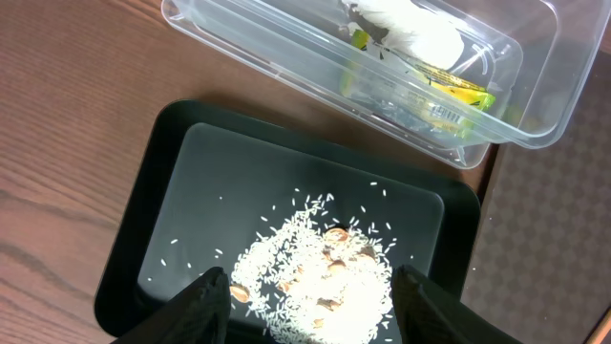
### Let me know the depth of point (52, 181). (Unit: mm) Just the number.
272

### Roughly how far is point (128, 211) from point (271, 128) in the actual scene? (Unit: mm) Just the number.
131

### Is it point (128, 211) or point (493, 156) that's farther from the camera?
point (493, 156)

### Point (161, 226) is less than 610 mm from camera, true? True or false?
True

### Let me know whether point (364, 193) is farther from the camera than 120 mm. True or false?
True

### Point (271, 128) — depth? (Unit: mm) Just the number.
267

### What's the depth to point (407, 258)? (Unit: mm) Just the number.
283

